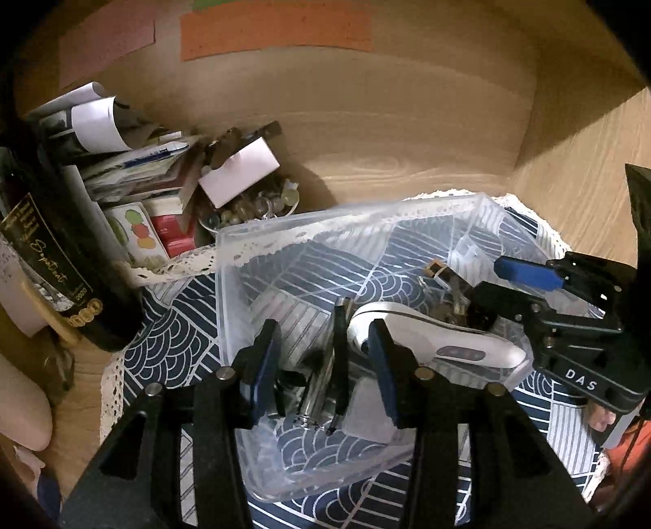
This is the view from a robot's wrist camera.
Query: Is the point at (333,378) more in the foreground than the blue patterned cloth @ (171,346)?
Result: yes
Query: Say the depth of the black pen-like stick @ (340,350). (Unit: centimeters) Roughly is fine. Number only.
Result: 15
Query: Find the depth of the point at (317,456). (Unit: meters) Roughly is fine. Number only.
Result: 0.12
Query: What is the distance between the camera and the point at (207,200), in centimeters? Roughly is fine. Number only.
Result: 22
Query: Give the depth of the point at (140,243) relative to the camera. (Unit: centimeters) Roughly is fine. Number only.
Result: 18
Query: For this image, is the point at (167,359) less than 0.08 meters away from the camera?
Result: no
